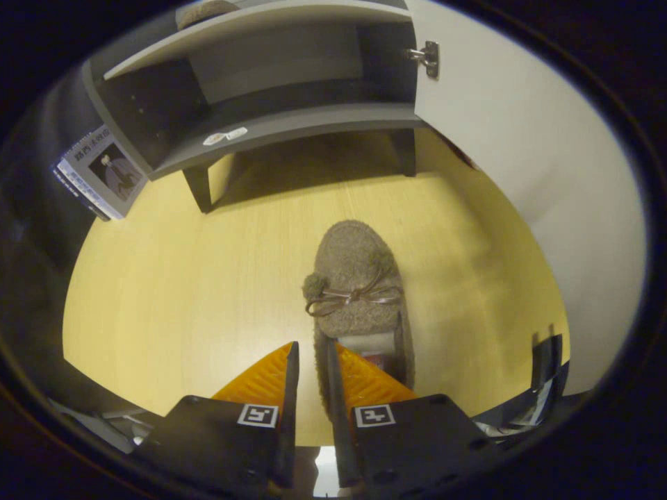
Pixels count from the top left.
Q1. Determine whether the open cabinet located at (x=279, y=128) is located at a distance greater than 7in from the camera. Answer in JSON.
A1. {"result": true}

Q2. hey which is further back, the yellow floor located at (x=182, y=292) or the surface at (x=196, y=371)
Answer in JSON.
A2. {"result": "yellow floor located at (x=182, y=292)"}

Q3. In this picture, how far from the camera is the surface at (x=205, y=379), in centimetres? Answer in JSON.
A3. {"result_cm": 19.4}

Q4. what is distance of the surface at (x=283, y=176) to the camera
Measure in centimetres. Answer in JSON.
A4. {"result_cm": 34.6}

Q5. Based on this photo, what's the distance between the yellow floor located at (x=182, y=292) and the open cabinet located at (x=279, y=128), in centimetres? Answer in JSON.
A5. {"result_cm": 26.8}

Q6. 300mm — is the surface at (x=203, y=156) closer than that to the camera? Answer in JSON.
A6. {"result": true}

